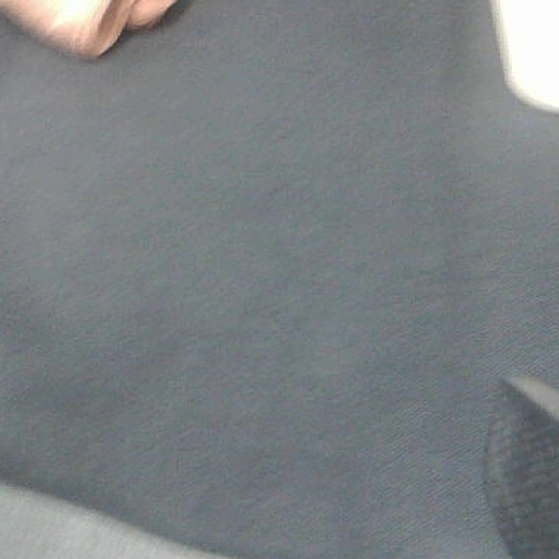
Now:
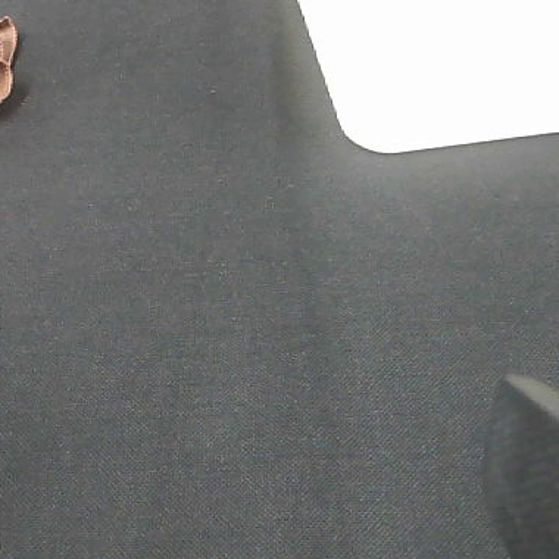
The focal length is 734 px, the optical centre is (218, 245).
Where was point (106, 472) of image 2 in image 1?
[227, 381]
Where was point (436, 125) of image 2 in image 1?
out of view
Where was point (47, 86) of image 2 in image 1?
out of view
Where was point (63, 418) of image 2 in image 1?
[193, 324]
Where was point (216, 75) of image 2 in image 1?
[387, 3]
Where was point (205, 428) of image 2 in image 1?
[327, 357]
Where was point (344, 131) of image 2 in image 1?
[517, 83]
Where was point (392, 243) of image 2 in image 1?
[551, 203]
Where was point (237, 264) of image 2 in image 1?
[381, 201]
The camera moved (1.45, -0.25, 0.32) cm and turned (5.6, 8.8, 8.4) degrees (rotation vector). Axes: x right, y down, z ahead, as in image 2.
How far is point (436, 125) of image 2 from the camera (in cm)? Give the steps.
In image 1: out of view, so can't triangulate
Depth ≈ 44.4 cm
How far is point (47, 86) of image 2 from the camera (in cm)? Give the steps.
In image 1: out of view, so can't triangulate
Depth ≈ 51.2 cm
